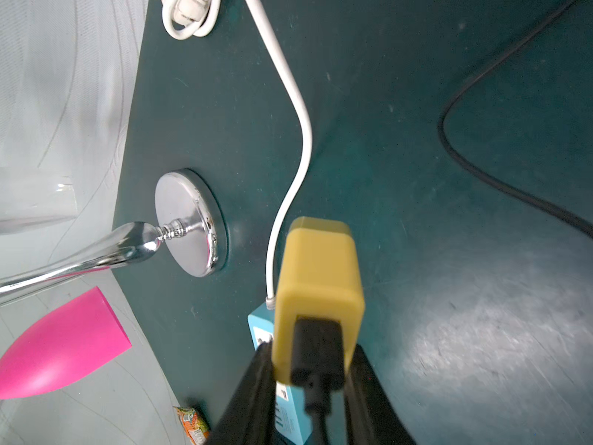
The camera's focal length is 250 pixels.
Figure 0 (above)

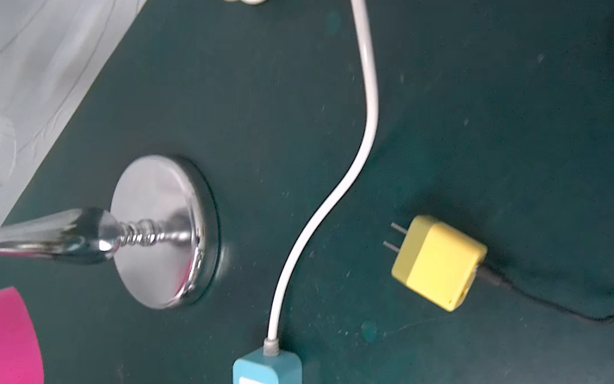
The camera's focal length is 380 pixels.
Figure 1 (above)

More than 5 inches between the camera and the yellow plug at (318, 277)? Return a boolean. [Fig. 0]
false
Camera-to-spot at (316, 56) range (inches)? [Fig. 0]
approximately 7 inches
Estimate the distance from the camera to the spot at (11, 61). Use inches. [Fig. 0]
approximately 12 inches
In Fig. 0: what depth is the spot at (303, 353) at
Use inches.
approximately 3 inches
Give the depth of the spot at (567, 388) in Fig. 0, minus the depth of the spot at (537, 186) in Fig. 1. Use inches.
-3 inches
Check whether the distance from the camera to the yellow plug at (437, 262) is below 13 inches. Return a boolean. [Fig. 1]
true
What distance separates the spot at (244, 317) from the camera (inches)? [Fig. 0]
approximately 14 inches
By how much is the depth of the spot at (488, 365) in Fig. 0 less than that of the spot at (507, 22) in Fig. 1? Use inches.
3 inches
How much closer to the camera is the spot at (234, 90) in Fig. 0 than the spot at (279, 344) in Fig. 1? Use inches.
3 inches
